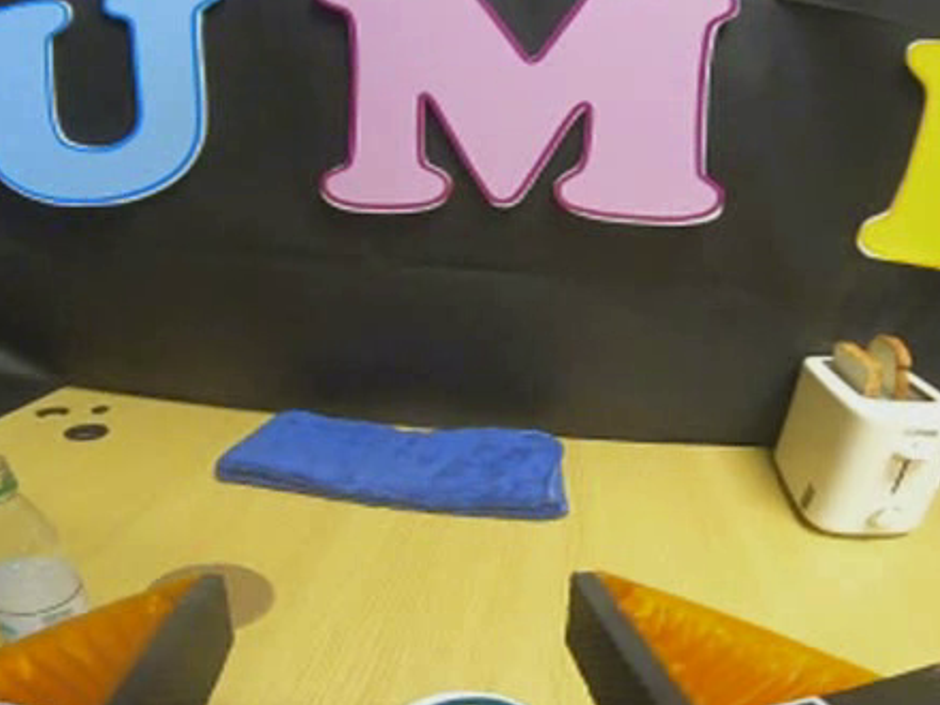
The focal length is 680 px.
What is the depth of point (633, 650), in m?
0.11
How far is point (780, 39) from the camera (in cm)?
53.6
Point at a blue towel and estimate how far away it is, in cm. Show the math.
Pixel: (419, 468)
Opposite edges: (231, 450), (561, 478)
Span in pixels = √((561 - 231)² + (478 - 450)²) = 331 px
Real span ≈ 36.6 cm
Distance = focal length × real span / span in pixels = 680 × 36.6 / 331 = 75.2 cm
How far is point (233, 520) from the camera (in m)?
0.65
